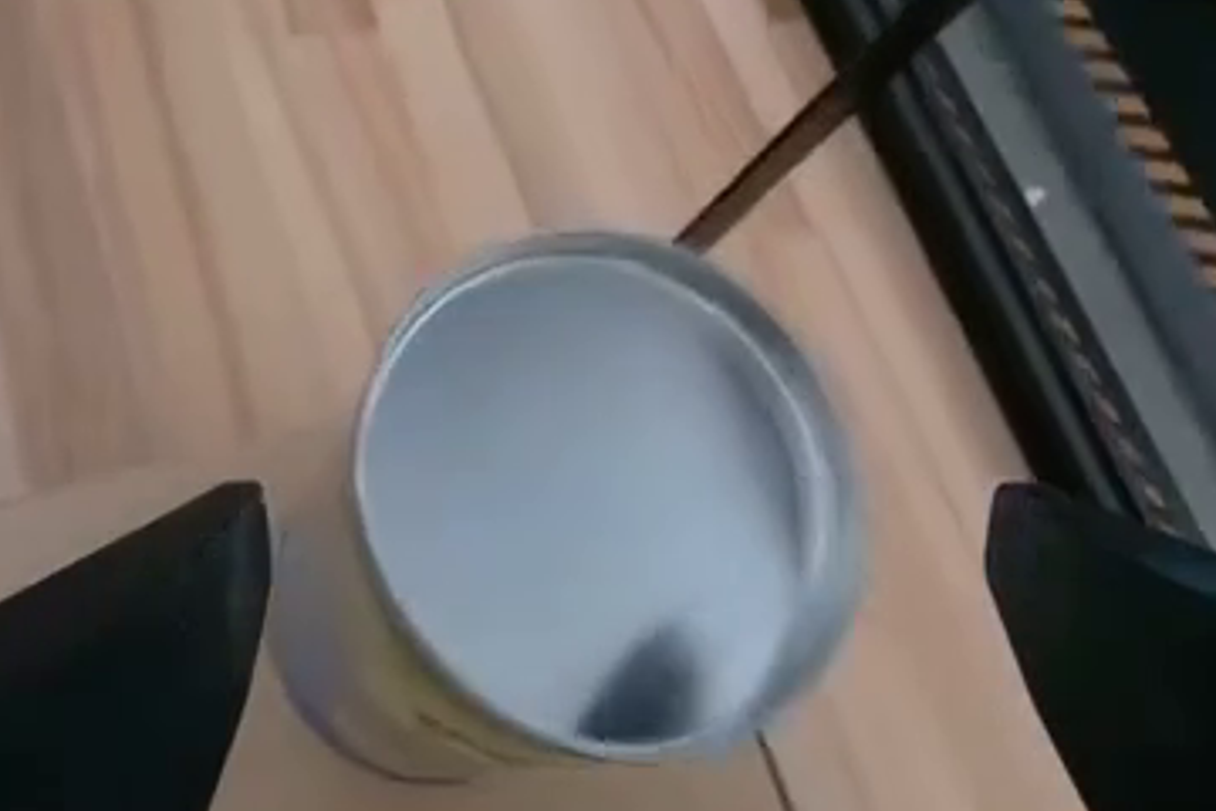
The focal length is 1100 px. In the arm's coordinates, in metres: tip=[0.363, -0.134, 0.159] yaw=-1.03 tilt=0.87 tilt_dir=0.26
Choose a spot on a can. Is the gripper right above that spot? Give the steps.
Can: pixel (602, 532)
Where the gripper would land: (569, 577)
Error right in the image ≈ 0.004 m
Error up in the image ≈ 0.005 m
Image right, in the arm's axes = (cos(yaw), sin(yaw)) = (cos(-1.03), sin(-1.03)) = (0.515, -0.857)
Image up, in the arm's axes = (-sin(yaw), cos(yaw)) = (0.857, 0.515)
Move = error right × image right + error up × image up = 0.004 × (0.515, -0.857) + 0.005 × (0.857, 0.515) = (0.006, -0.001) m
New position = tip + move = (0.363, -0.134) + (0.006, -0.001) = (0.369, -0.135) m
Length of the move = √(0.006² + (-0.001)²) = 0.006 m
Lined up (within 0.02 m)? 0.006 < 0.02, so yes
